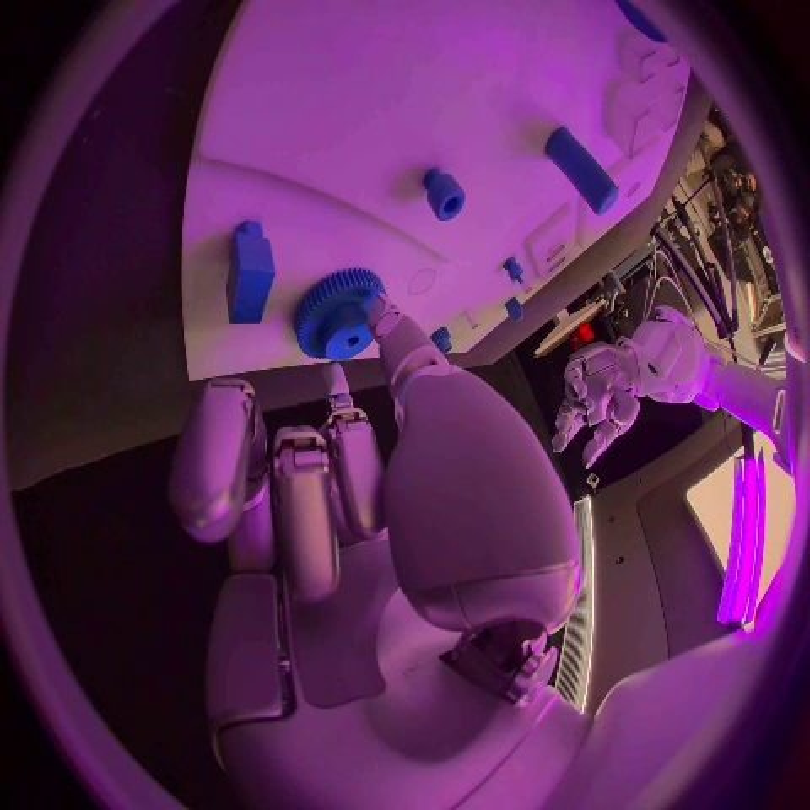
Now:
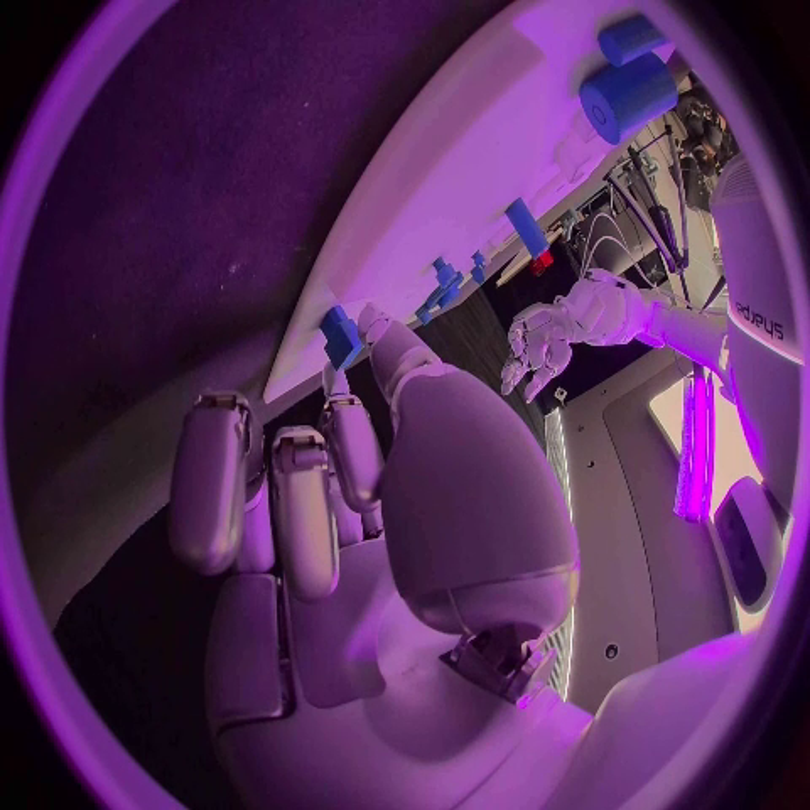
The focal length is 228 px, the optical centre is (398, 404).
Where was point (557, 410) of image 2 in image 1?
[588, 498]
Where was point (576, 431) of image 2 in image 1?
[606, 521]
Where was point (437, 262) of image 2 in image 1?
[429, 178]
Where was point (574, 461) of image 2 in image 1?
[602, 555]
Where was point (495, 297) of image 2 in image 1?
[532, 372]
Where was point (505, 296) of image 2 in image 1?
[542, 371]
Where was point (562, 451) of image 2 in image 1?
[590, 542]
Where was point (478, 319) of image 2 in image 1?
[513, 392]
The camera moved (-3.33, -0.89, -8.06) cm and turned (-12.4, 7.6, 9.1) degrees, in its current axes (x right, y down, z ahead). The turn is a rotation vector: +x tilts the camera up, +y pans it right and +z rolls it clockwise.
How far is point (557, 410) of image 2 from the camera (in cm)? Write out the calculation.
In image 1: (588, 498)
Lens distortion: too large to triangulate
Depth by eye ~ 251.4 cm
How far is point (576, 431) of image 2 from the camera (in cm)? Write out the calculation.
In image 1: (606, 521)
Lens distortion: too large to triangulate
Depth by eye ~ 206.3 cm
